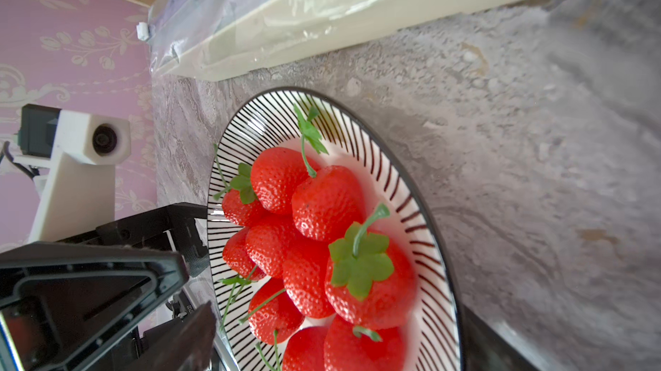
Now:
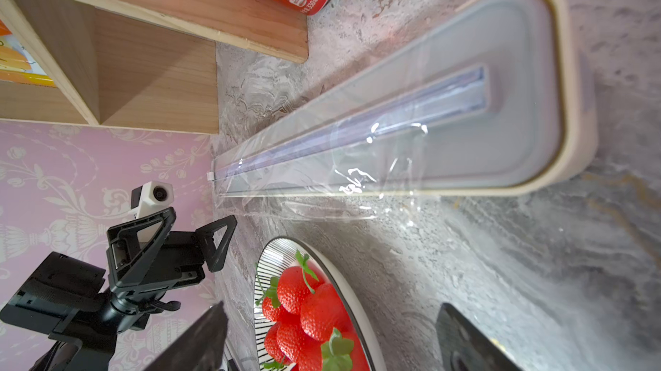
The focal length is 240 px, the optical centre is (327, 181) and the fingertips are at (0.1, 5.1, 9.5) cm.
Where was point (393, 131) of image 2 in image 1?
out of view
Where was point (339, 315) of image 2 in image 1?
[357, 201]
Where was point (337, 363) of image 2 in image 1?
[364, 266]
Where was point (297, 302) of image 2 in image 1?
[283, 194]
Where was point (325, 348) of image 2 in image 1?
[339, 248]
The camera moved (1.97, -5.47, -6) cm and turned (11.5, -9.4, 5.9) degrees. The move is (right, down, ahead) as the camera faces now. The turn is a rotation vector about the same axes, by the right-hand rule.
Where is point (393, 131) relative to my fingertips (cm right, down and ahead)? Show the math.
Match in image 1: out of view, so can't triangulate
Estimated depth ≈ 8.7 cm
Right of the camera = (x - centre x) * depth / focal length = (393 - 327) * 8.7 / 240 = 2.4 cm
Down from the camera = (y - centre y) * depth / focal length = (131 - 181) * 8.7 / 240 = -1.8 cm
Offset = (right, down, depth) - fingertips = (2.4, -1.8, 8.7) - (0.1, 5.1, 9.5) = (2.3, -6.9, -0.8) cm
Would closing now pinch that exact spot? no
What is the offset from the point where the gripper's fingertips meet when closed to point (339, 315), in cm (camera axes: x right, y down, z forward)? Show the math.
Match in image 1: (357, 201)
Lens distortion: small, but non-square pixels can throw off triangulation
Estimated depth ≈ 17.6 cm
Right of the camera ≈ 0.9 cm
Down from the camera ≈ 9.2 cm
Offset = (right, down, depth) - fingertips = (0.9, 9.2, 17.6) - (0.1, 5.1, 9.5) = (0.8, 4.1, 8.1) cm
Would closing now pinch that exact spot? no
